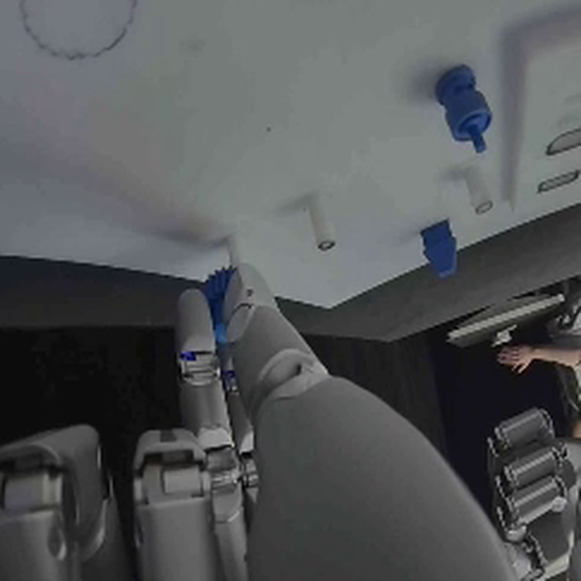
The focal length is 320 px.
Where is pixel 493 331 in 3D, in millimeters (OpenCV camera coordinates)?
(1167, 133, 1635)

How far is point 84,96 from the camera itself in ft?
0.22

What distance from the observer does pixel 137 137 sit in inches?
3.32

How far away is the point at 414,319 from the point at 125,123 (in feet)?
1.64

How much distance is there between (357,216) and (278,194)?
0.158 feet

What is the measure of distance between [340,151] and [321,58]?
0.127 feet

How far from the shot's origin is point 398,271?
9.86 inches

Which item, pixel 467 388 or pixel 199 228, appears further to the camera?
pixel 467 388

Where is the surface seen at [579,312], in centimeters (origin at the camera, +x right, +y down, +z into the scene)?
(121.6, -1.2, 104.1)

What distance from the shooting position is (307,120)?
9.8 centimetres

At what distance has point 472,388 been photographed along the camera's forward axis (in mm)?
2573

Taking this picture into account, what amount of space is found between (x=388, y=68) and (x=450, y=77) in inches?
0.84

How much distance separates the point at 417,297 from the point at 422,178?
0.839ft

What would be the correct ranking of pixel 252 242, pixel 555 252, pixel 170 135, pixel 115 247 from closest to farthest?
pixel 170 135 → pixel 115 247 → pixel 252 242 → pixel 555 252

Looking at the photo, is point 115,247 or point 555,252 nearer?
point 115,247

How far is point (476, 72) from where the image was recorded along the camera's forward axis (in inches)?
3.46

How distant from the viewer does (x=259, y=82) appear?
0.08m

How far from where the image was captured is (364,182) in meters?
0.14

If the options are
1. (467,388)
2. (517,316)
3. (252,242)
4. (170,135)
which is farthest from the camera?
(467,388)

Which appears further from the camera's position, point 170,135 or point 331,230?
point 331,230

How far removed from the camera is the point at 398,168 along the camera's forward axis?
0.426ft

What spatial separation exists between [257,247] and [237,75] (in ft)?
0.29

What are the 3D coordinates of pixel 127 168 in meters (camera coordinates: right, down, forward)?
(-0.049, -0.032, 0.093)
